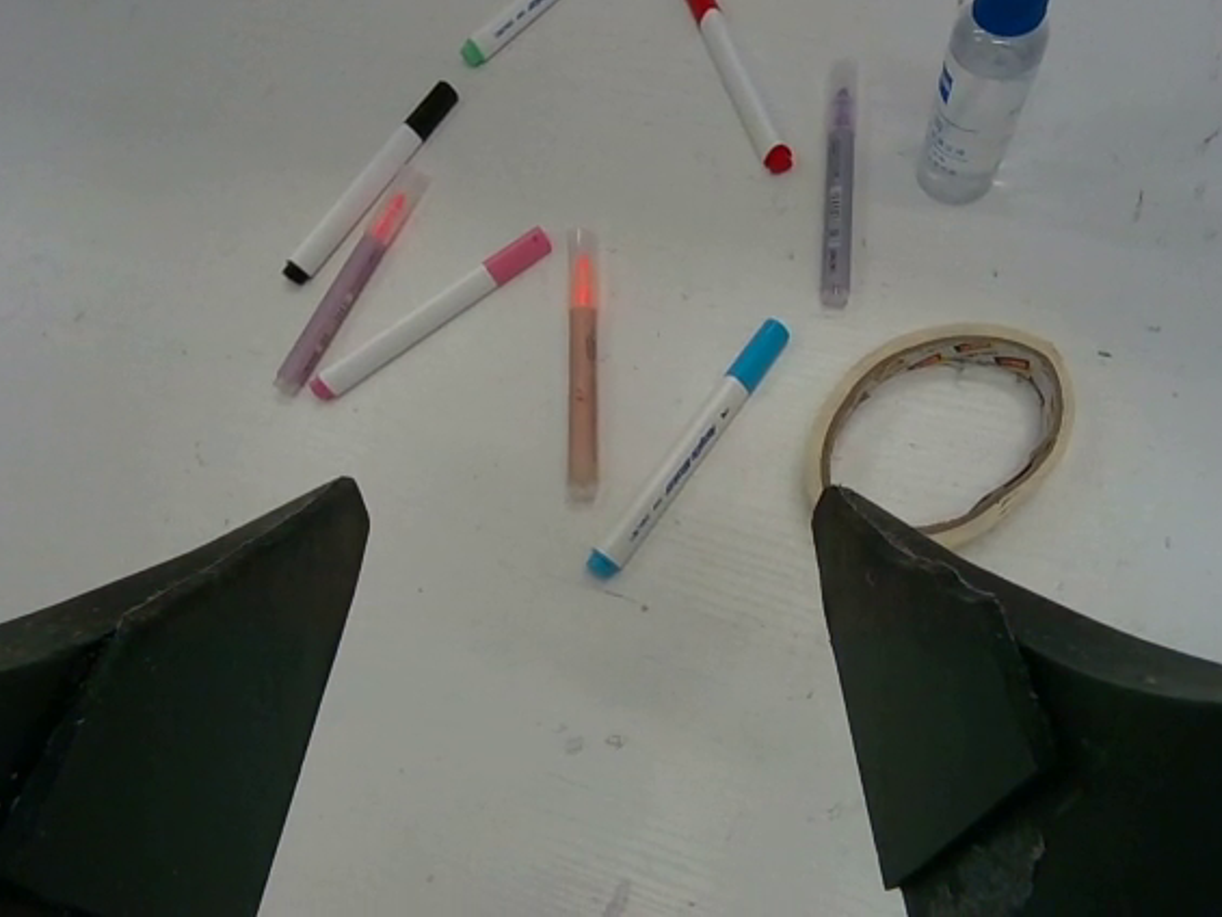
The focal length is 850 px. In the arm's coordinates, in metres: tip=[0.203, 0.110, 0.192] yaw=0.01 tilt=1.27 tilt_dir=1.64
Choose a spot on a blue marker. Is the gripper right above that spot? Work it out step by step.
Blue marker: at (764, 349)
Where the gripper would land: (693, 634)
Gap right in the picture ≈ 0.033 m
Gap up in the picture ≈ 0.108 m
Picture right, in the arm's axes = (cos(yaw), sin(yaw)) = (cos(0.01), sin(0.01)) = (1.000, 0.010)
Picture up, in the arm's axes = (-sin(yaw), cos(yaw)) = (-0.010, 1.000)
Move = gap right × picture right + gap up × picture up = 0.033 × (1.000, 0.010) + 0.108 × (-0.010, 1.000) = (0.032, 0.108) m
Goal = tip + move = (0.203, 0.110) + (0.032, 0.108) = (0.235, 0.218) m
Length of the move = √(0.032² + 0.108²) = 0.113 m
Lined up (within 0.02 m)? 0.113 ≥ 0.02, so no
